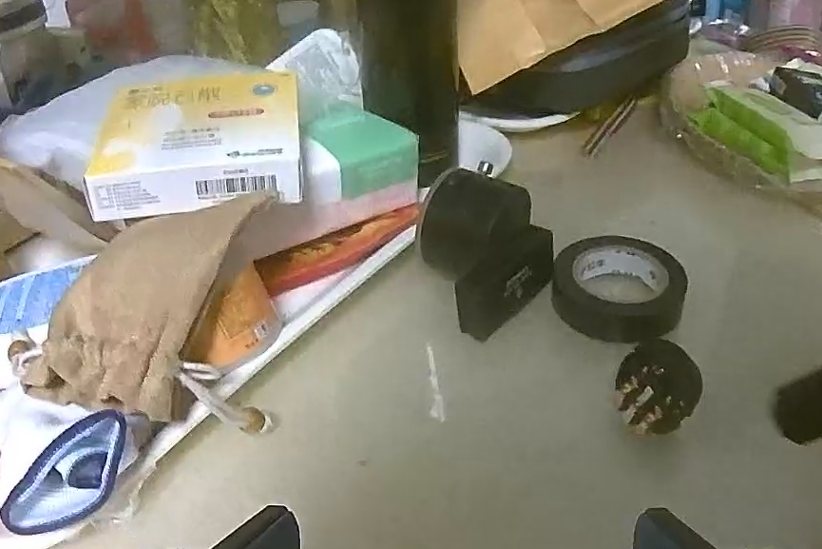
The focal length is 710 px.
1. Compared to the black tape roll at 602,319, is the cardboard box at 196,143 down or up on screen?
up
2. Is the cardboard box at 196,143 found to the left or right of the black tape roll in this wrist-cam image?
left
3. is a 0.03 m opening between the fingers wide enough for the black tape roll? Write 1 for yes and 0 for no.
0
